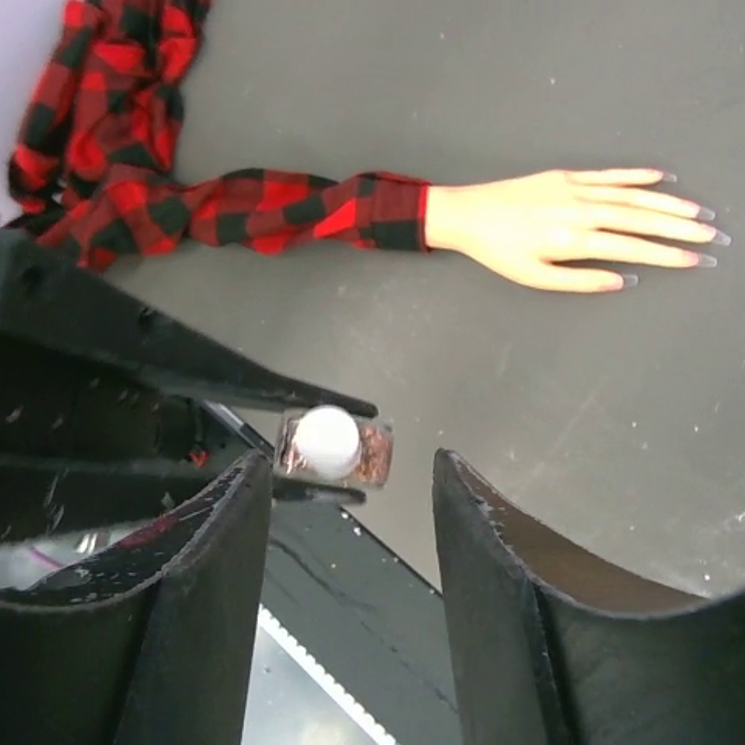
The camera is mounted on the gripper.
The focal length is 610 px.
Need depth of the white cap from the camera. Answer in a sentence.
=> That's 6.9 inches.
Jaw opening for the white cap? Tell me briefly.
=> Roughly 0.7 inches.
